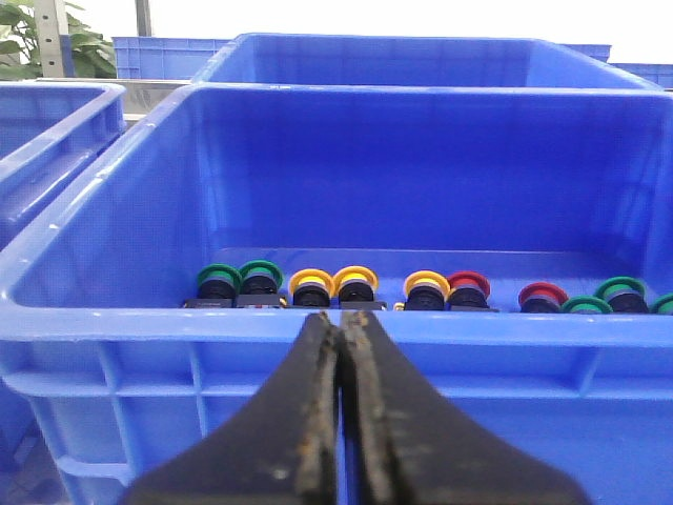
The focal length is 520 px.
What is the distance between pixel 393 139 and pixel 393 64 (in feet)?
1.01

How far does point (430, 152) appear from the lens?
18.02 inches

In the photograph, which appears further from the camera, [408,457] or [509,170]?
[509,170]

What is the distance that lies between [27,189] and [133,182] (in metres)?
0.05

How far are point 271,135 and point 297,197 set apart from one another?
62mm

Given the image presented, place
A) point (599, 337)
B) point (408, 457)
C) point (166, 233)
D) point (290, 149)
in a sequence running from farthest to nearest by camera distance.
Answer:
1. point (290, 149)
2. point (166, 233)
3. point (599, 337)
4. point (408, 457)

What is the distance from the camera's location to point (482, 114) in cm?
44.3

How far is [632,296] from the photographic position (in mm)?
404

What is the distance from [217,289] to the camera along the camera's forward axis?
0.40m

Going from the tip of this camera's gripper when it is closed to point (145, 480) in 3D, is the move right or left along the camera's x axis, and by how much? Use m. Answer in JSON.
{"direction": "left", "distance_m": 0.020}

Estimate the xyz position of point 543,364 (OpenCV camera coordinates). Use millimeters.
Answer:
(70, 45, 178)

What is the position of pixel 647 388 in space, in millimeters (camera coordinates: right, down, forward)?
(108, 55, 182)

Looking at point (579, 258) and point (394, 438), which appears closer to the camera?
point (394, 438)

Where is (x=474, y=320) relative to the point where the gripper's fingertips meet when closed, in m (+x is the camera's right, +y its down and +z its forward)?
(0.046, -0.004, 0.055)

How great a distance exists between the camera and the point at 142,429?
0.19 metres

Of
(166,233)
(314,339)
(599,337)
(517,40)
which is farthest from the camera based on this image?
(517,40)

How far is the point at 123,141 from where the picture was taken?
30.8cm

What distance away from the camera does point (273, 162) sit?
0.46m

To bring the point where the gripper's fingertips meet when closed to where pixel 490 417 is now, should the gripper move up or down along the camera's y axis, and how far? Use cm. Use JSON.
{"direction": "down", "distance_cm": 3.6}

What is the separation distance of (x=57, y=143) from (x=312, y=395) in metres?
0.30

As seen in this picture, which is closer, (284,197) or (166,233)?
(166,233)

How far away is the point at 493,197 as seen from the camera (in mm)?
481

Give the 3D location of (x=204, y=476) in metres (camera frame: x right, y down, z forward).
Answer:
(-0.014, 0.026, 0.056)

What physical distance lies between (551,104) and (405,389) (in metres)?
0.42

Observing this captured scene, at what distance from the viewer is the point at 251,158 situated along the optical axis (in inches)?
17.96

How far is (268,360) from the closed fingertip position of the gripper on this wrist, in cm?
6.3

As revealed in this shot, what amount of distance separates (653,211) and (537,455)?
339mm
